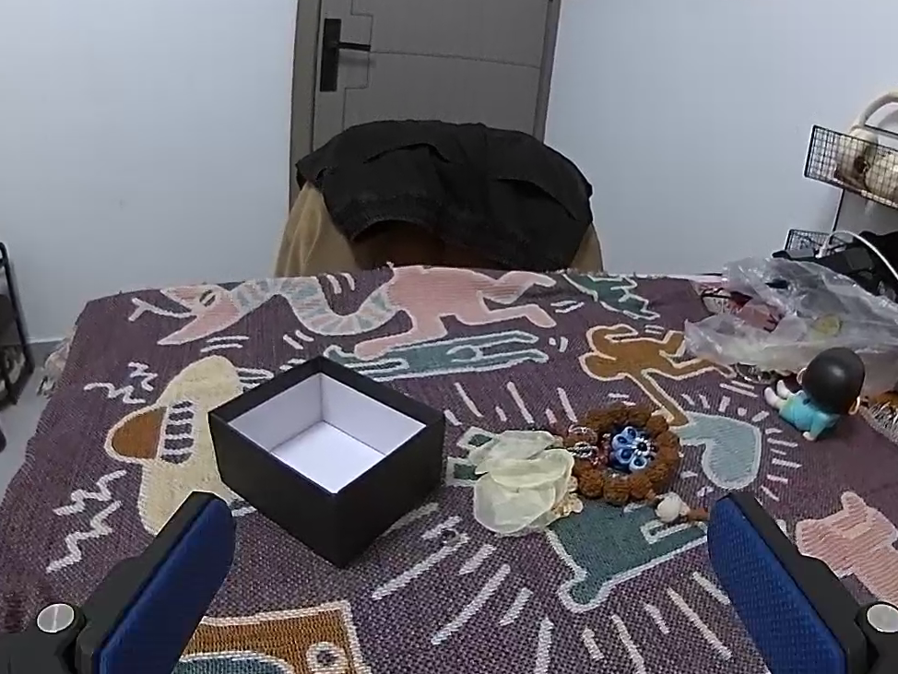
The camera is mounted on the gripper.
The distance between the lens and the black box is 40.4 cm.
From one end to the other, the black jacket is roughly 49.8 cm.
